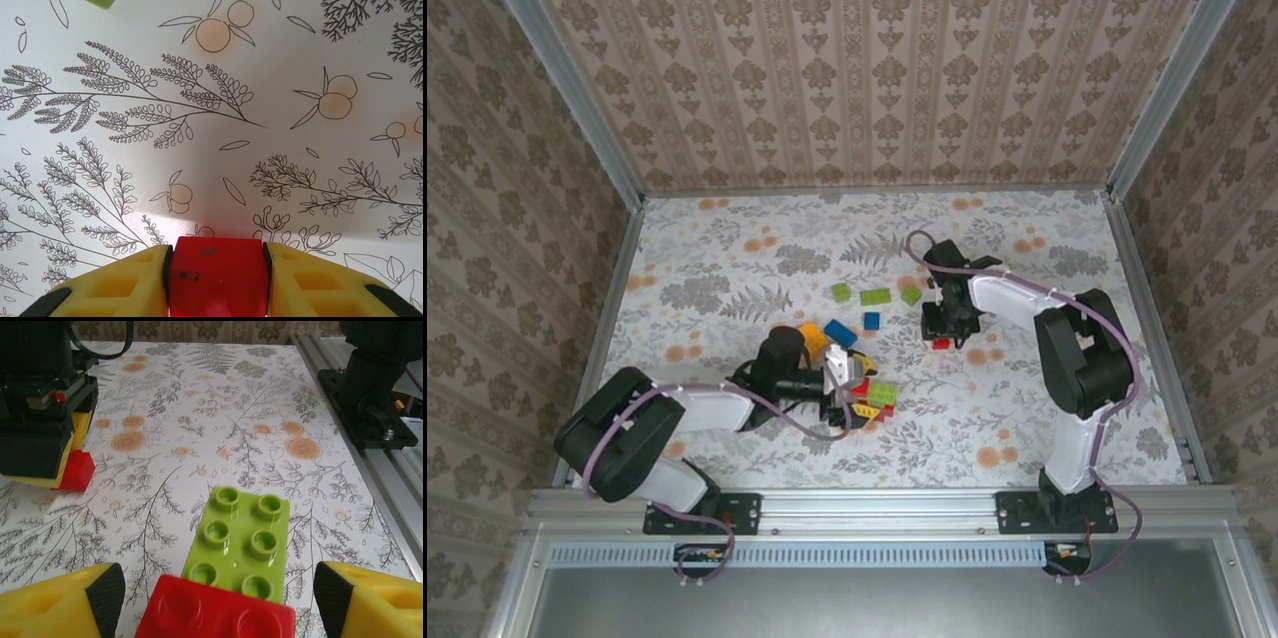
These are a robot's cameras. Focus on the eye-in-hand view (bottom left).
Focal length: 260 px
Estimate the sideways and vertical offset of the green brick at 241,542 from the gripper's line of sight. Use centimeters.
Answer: 0.8 centimeters right and 1.5 centimeters up should do it.
